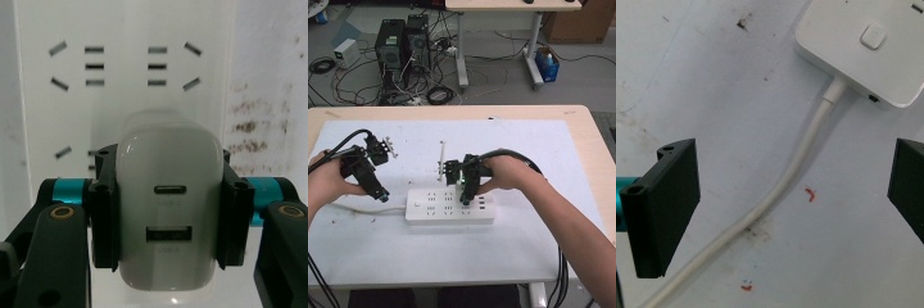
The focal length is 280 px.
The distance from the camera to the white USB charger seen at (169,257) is 86 millimetres.
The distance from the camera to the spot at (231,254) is 85 millimetres.
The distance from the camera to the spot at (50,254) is 55 millimetres.
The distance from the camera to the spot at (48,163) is 116 millimetres.
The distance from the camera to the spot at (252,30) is 142 millimetres.
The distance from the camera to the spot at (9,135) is 139 millimetres.
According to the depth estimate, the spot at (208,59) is 115 millimetres from the camera.
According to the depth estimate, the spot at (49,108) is 111 millimetres from the camera.
